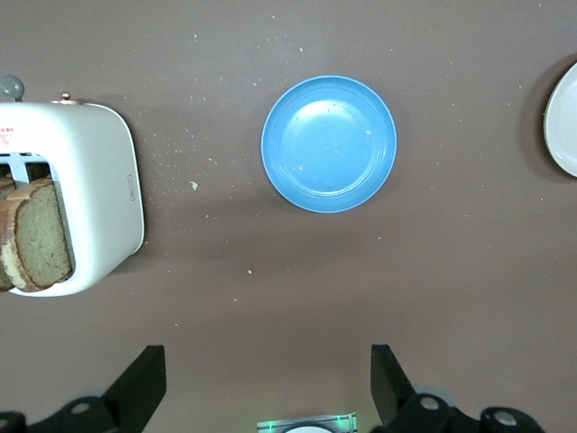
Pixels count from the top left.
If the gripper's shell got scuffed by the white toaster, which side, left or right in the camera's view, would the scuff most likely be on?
Left.
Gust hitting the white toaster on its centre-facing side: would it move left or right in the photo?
Left.
